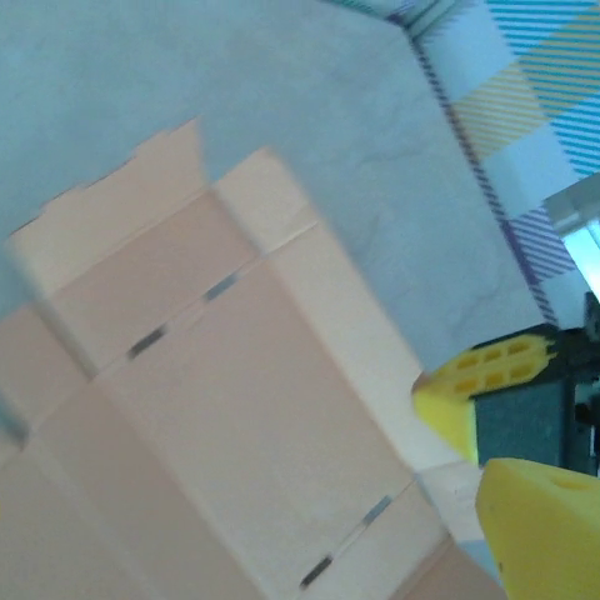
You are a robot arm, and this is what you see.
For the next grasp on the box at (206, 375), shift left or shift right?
Left
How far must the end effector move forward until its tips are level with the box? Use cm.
13.5 centimeters
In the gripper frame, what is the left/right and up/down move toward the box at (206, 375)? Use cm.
1.3 centimeters to the left; 6.8 centimeters down
